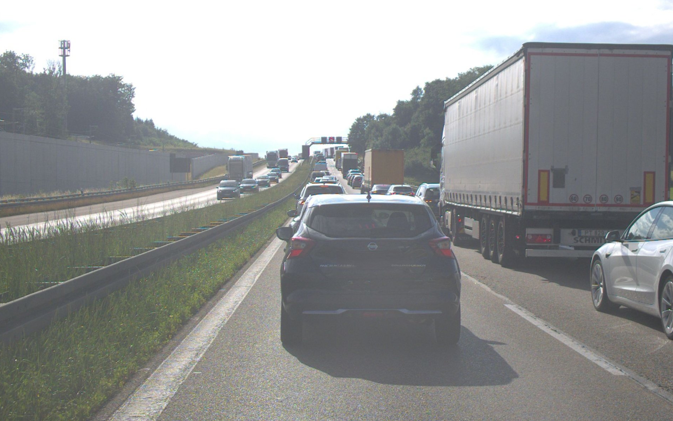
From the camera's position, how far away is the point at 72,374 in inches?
331

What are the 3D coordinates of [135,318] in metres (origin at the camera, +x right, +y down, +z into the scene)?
(-1.89, 1.01, 11.42)

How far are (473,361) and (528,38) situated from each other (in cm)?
1064

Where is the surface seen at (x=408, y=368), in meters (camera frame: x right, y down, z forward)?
(0.61, 1.34, 10.34)

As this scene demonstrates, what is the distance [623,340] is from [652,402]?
3.75 m

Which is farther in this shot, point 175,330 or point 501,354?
point 175,330

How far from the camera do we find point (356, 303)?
11.1 m

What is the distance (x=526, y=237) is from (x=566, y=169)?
4.34 ft

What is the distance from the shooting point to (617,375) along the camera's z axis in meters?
10.1

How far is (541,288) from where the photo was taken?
18725 mm

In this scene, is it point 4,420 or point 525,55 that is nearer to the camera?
point 4,420

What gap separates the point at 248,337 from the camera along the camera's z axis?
1245cm

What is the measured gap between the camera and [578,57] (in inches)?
817

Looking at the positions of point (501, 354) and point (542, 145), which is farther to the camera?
point (542, 145)

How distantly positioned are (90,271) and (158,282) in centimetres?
212

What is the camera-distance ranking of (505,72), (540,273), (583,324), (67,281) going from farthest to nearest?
(505,72) > (540,273) > (583,324) > (67,281)

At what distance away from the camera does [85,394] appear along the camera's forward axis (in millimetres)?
8865

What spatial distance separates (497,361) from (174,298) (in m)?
4.63

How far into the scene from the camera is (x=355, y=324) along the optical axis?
1179 cm

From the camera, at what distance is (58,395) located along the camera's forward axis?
7.98 metres

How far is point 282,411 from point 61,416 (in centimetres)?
157

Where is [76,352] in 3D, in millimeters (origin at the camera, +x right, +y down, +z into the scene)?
(-1928, 1044, 9008)

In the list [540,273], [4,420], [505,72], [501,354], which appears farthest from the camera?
[505,72]
